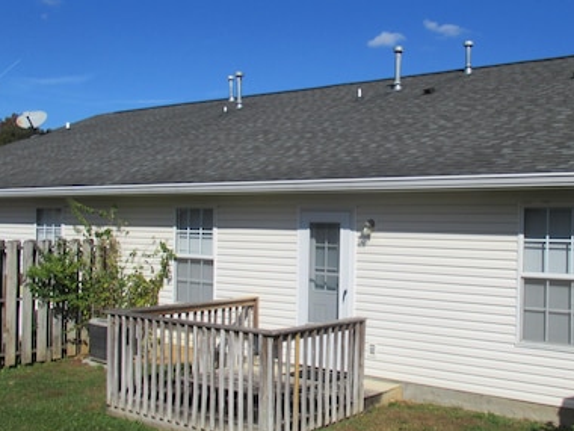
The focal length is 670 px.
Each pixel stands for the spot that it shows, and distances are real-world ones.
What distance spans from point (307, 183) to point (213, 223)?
91.3 inches

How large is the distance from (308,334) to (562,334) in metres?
2.71

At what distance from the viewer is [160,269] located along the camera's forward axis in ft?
36.0

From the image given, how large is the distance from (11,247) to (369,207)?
17.1ft

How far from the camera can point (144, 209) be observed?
450 inches

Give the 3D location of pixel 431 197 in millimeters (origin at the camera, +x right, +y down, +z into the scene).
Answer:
(1740, -219, 7923)

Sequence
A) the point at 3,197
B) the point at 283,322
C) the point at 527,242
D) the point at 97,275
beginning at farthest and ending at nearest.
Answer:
the point at 3,197 > the point at 97,275 > the point at 283,322 > the point at 527,242

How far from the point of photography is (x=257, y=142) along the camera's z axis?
11.5m

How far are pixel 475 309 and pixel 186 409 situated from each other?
3352mm

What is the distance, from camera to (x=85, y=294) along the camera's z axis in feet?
35.3

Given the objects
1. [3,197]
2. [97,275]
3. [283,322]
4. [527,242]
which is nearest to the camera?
[527,242]

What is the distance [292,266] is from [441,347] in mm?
2461

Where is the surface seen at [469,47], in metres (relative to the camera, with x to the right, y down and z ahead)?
(3.33, -3.07, 12.02)

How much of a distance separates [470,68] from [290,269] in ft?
17.9

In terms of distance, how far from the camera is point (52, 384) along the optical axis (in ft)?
29.7

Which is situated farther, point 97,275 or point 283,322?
point 97,275

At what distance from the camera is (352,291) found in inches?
339

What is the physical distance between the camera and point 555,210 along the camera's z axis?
6973mm

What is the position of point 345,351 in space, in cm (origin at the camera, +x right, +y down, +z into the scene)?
(64, 148, 719)

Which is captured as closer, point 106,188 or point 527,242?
point 527,242

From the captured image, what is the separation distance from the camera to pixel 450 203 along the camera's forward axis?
7761 millimetres

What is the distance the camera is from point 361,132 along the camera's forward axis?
10380 millimetres

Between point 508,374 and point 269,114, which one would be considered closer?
point 508,374
